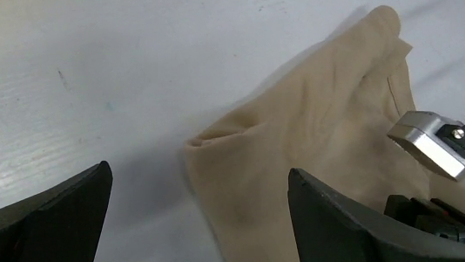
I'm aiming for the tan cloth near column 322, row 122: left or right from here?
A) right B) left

A)

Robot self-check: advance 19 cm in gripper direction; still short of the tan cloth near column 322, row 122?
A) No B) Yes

A)

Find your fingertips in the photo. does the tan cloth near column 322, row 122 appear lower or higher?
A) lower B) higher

B)

